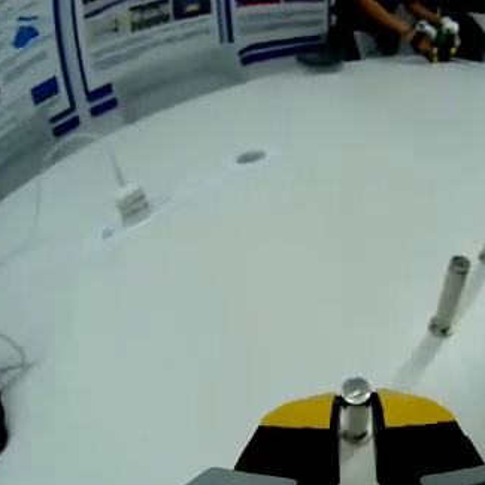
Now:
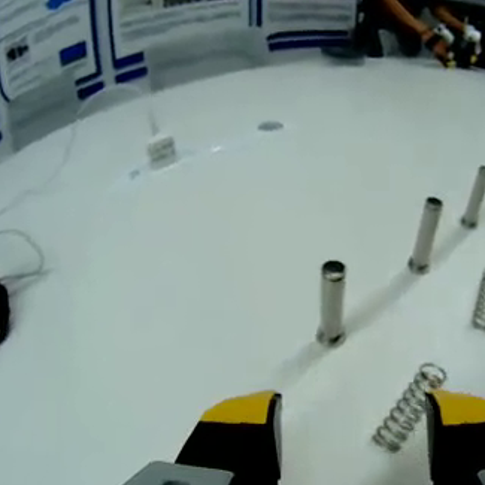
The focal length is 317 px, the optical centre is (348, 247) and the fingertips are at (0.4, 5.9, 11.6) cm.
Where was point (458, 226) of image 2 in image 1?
[478, 263]
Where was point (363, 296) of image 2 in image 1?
[382, 376]
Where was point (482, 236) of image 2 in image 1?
out of view
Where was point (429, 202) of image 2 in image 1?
[453, 262]
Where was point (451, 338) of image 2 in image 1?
out of view
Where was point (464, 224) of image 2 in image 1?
[484, 260]
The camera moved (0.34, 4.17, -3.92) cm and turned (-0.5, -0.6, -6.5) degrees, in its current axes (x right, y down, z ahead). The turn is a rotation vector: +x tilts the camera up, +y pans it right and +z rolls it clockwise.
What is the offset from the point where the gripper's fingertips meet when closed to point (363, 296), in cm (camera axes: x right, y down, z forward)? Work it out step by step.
Match in image 1: (382, 376)
Lens distortion: too large to triangulate
Estimated depth ≈ 20.9 cm
Right of the camera = (x - centre x) · depth / focal length = (363 - 348) · 20.9 / 317 = 1.0 cm
Down from the camera = (y - centre y) · depth / focal length = (296 - 247) · 20.9 / 317 = 3.2 cm
From the fingertips = (right, down, depth) - fingertips = (1.0, 3.2, 20.9) - (0.4, 5.9, 11.6) = (0.6, -2.7, 9.3) cm
Between the fingers? no
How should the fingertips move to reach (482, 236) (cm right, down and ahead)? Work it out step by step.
Match in image 1: out of view, so can't triangulate
Estimated depth ≈ 26.6 cm
Right of the camera ≈ 12.1 cm
Down from the camera ≈ -0.9 cm
From the fingertips = (right, down, depth) - fingertips = (12.1, -0.9, 26.6) - (0.4, 5.9, 11.6) = (11.7, -6.8, 15.0) cm
Between the fingers? no
